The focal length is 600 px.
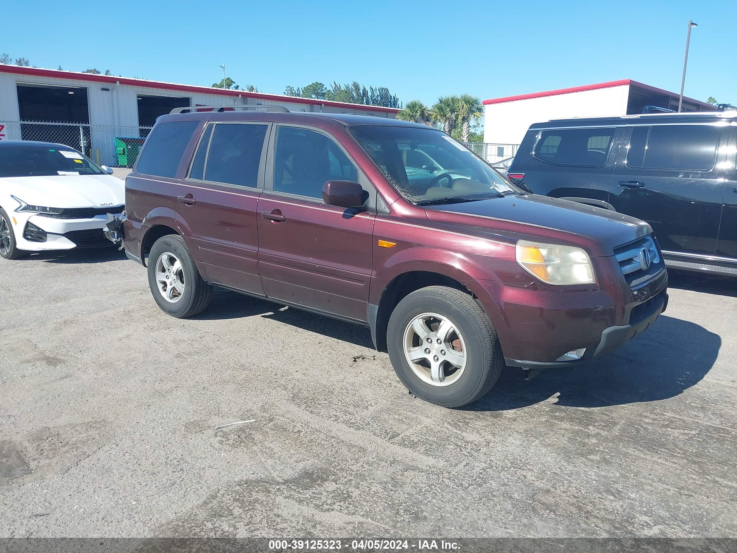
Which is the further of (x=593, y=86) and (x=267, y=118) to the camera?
(x=593, y=86)

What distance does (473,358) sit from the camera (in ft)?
12.1

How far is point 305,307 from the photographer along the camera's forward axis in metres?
4.77

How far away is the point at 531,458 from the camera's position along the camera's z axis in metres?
3.32

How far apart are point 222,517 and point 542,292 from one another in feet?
6.92

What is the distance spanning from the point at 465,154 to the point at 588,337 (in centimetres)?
224

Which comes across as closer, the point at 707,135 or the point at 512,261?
the point at 512,261

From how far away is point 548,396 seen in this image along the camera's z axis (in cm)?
416

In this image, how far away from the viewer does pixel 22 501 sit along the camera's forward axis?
2.89m

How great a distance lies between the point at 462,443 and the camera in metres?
3.49

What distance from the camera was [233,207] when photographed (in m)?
5.00

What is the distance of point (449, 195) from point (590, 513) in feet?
7.83

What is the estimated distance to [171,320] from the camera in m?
5.79

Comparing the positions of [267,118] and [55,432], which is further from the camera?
[267,118]

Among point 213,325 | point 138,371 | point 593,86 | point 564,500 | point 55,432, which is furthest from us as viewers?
point 593,86

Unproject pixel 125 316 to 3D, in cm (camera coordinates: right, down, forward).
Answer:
(-237, 39, 588)

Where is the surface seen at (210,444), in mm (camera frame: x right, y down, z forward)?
(-904, 961, 3434)

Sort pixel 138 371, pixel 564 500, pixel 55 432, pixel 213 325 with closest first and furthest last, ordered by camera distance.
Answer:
pixel 564 500 → pixel 55 432 → pixel 138 371 → pixel 213 325

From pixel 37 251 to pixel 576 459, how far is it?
7588 mm

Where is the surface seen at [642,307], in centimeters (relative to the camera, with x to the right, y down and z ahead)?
(180, 21, 395)

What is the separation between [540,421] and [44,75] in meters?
29.3

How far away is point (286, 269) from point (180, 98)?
30659mm

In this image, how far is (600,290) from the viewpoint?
358 centimetres
